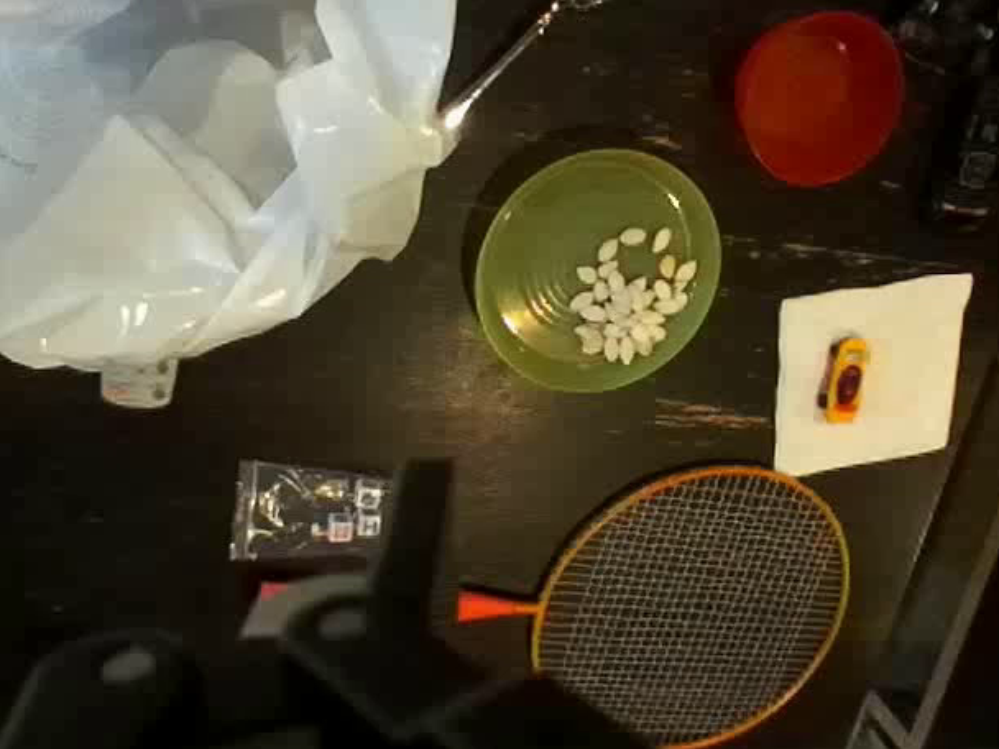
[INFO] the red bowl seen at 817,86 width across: 119 mm
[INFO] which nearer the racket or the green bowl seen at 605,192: The green bowl
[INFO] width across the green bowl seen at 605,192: 188 mm
